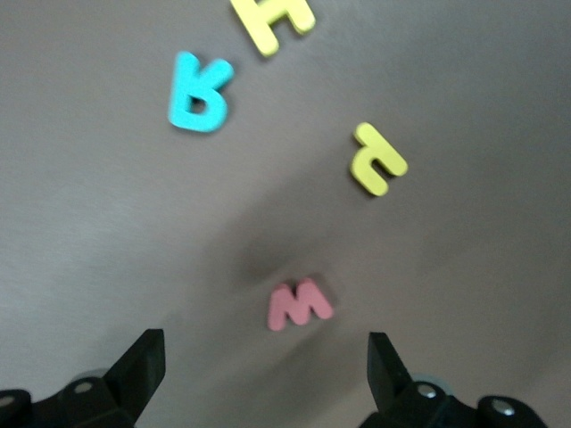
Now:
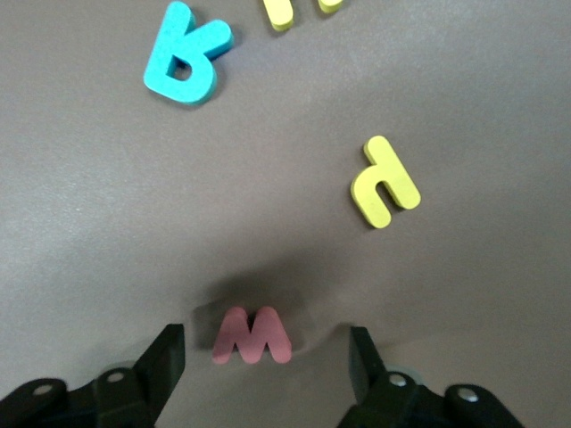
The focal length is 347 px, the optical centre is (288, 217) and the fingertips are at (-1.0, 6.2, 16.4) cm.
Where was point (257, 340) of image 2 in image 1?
[302, 305]
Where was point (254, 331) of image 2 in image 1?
[298, 298]
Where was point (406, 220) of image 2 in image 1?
[399, 184]
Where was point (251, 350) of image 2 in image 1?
[299, 314]
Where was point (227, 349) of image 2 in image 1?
[280, 318]
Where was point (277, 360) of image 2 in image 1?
[322, 317]
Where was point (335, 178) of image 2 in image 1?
[335, 163]
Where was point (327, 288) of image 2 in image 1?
[348, 251]
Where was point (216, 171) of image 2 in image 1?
[239, 179]
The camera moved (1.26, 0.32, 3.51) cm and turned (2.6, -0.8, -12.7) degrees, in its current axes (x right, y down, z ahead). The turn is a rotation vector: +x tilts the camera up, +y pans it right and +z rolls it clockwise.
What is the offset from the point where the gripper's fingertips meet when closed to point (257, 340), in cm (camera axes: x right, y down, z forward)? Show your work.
In image 1: (302, 305)
Lens distortion: small
With the camera's turn undone = (302, 305) rotated by (-2.6, 0.8, 12.7) degrees = (285, 323)
Parallax in x = 285 - 257 = 28 px
Pixels from centre = 285 - 288 = -3 px
Depth = (focal length * move right - pixels from centre * move ahead) / parallax = (347 * 1.26 - (-3) * 3.51) / 28 = (437.22 - (-10.53)) / 28 = 447.75 / 28 = 16.0 cm
Right of the camera = (x - centre x) * depth / focal length = (257 - 288) * 16.0 / 347 = -1.4 cm
Down from the camera = (y - centre y) * depth / focal length = (340 - 217) * 16.0 / 347 = 5.7 cm
Offset = (right, down, depth) - fingertips = (-1.4, 5.7, 16.0) - (-1.0, 6.2, 16.4) = (-0.4, -0.5, -0.4) cm
Between the fingers? yes
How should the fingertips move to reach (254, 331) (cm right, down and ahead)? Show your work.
In image 1: (298, 298)
Lens distortion: small
With the camera's turn undone = (298, 298) rotated by (-2.6, 0.8, 12.7) degrees = (283, 315)
Parallax in x = 283 - 254 = 29 px
Pixels from centre = 283 - 288 = -5 px
Depth = (focal length * move right - pixels from centre * move ahead) / parallax = (347 * 1.26 - (-5) * 3.51) / 29 = (437.22 - (-17.55)) / 29 = 454.77 / 29 = 15.7 cm
Right of the camera = (x - centre x) * depth / focal length = (254 - 288) * 15.7 / 347 = -1.5 cm
Down from the camera = (y - centre y) * depth / focal length = (331 - 217) * 15.7 / 347 = 5.2 cm
Offset = (right, down, depth) - fingertips = (-1.5, 5.2, 15.7) - (-1.0, 6.2, 16.4) = (-0.5, -1.0, -0.7) cm
Between the fingers? maybe
